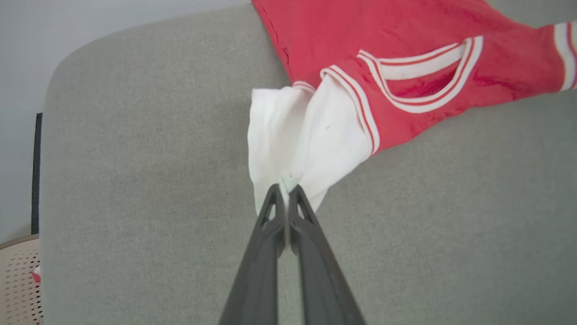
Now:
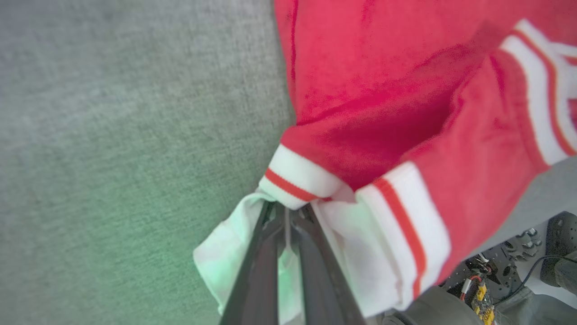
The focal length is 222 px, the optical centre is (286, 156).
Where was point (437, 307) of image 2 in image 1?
out of view
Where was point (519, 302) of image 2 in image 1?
out of view
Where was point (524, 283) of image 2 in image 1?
out of view
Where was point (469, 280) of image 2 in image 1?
out of view
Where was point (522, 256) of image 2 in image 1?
out of view
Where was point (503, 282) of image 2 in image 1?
out of view
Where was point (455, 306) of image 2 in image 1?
out of view
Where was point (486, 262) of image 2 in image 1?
out of view
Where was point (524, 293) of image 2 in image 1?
out of view
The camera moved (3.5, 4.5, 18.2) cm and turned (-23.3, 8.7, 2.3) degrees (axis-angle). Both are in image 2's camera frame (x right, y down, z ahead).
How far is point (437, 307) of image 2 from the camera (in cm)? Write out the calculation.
In image 1: out of view, so can't triangulate
Depth by eye ≈ 32.5 cm
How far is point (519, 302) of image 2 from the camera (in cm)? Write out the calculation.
In image 1: out of view, so can't triangulate
Depth by eye ≈ 60.5 cm
